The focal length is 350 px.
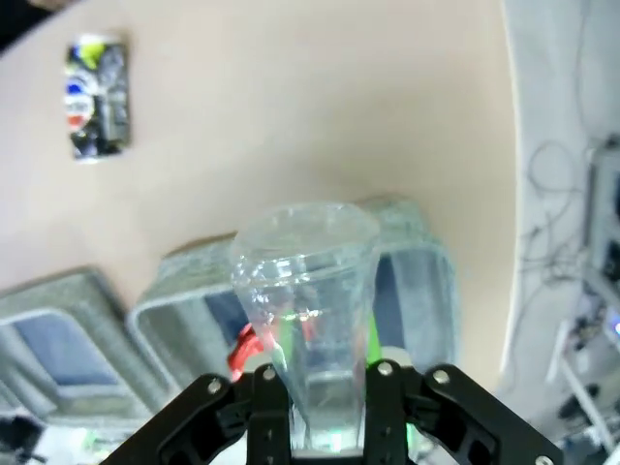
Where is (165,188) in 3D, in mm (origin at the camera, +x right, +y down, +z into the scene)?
(-137, -52, 321)

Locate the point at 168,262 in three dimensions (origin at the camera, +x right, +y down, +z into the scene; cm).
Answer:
(-13.8, 1.9, 33.4)

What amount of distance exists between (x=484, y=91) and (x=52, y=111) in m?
0.427

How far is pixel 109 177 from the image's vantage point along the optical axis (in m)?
0.317

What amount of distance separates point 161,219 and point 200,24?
19.1 centimetres

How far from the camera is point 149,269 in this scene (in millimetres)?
364

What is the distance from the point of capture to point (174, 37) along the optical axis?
0.846 ft

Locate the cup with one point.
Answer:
(304, 281)

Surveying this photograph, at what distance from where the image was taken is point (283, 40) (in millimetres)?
260

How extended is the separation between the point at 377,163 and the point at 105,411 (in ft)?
1.670

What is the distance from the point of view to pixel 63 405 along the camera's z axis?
458 mm

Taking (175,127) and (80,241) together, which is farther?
(80,241)

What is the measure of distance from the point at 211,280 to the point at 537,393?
2.287 meters

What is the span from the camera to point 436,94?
276 millimetres

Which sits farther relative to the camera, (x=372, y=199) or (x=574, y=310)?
(x=574, y=310)

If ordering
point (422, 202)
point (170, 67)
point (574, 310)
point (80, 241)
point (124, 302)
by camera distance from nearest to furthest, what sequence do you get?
point (170, 67)
point (422, 202)
point (80, 241)
point (124, 302)
point (574, 310)

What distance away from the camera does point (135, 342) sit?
0.388m

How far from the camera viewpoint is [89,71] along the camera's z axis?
0.763 ft
